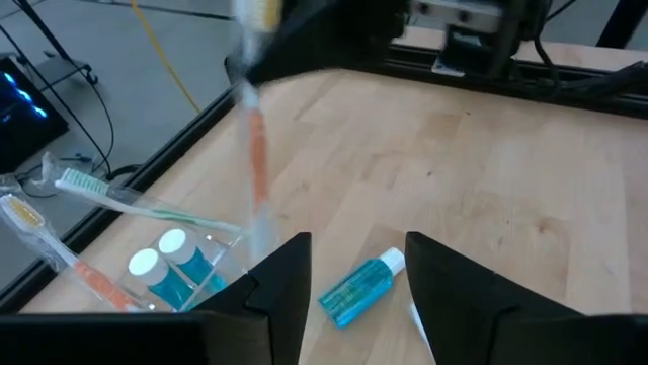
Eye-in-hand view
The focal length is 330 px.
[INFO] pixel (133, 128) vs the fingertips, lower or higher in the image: higher
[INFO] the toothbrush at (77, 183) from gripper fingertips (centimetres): 22
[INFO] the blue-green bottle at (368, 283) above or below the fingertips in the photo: below
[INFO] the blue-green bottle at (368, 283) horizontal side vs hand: right
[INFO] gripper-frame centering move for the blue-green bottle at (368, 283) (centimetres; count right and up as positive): (3, -13)
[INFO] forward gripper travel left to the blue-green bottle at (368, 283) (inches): 6
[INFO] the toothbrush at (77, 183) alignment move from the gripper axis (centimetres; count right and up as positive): (-18, -2)
